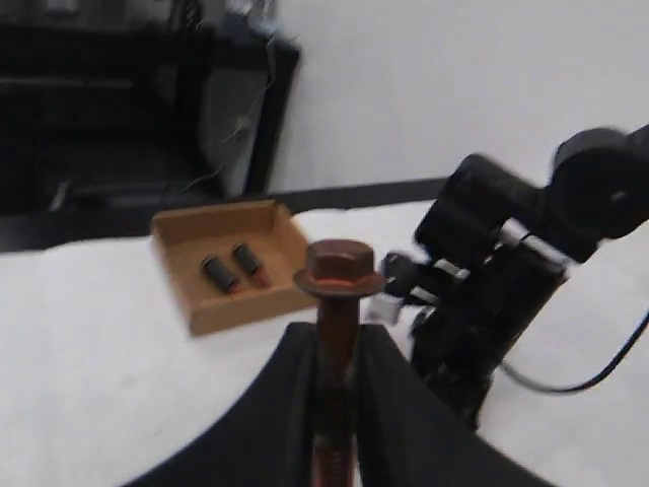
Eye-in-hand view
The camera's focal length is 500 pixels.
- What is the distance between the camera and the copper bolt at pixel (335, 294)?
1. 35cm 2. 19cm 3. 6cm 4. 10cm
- 4.
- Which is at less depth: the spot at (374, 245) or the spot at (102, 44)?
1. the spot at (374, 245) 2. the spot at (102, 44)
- 1.
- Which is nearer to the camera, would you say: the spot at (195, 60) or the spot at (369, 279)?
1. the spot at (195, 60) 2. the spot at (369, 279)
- 2.
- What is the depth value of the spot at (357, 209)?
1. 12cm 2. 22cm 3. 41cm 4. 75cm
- 4.
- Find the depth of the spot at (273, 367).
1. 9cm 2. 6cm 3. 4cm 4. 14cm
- 1.
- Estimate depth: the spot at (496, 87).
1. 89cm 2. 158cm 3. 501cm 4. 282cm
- 1.
